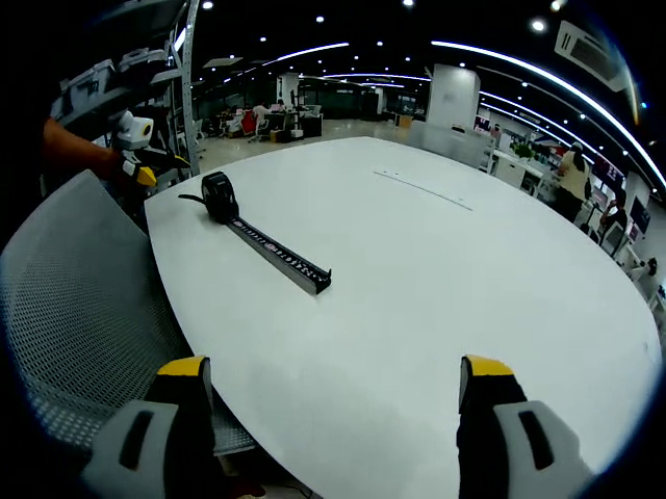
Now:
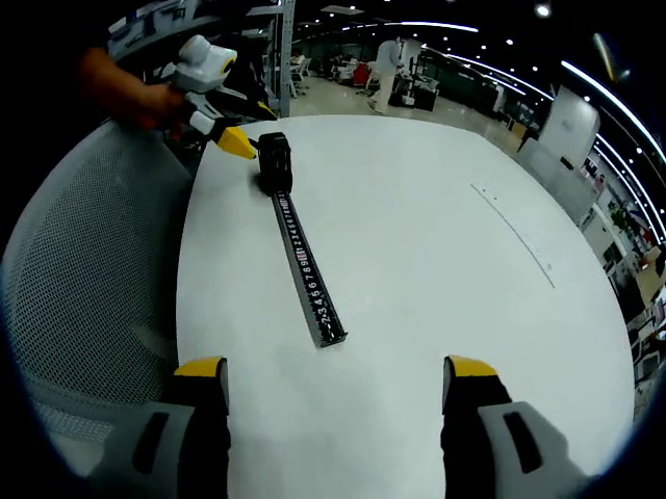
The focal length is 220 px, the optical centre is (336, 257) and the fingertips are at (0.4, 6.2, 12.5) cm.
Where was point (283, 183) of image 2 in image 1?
[232, 211]
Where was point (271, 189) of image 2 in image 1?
[223, 218]
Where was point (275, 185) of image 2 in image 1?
[226, 213]
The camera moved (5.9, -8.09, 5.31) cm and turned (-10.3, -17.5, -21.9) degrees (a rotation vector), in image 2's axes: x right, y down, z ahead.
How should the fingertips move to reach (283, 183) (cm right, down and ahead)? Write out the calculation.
Same point in image 1: (232, 211)
Lens distortion: too large to triangulate
Depth by eye ≈ 30.7 cm
Right of the camera ≈ -7.9 cm
Down from the camera ≈ -10.9 cm
From the fingertips = (right, down, depth) - fingertips = (-7.9, -10.9, 30.7) - (0.4, 6.2, 12.5) = (-8.3, -17.1, 18.2) cm
Between the fingers? no
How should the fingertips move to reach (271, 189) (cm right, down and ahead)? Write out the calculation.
Same point in image 1: (223, 218)
Lens distortion: too large to triangulate
Depth by eye ≈ 31.0 cm
Right of the camera ≈ -9.9 cm
Down from the camera ≈ -10.2 cm
From the fingertips = (right, down, depth) - fingertips = (-9.9, -10.2, 31.0) - (0.4, 6.2, 12.5) = (-10.3, -16.4, 18.5) cm
Between the fingers? no
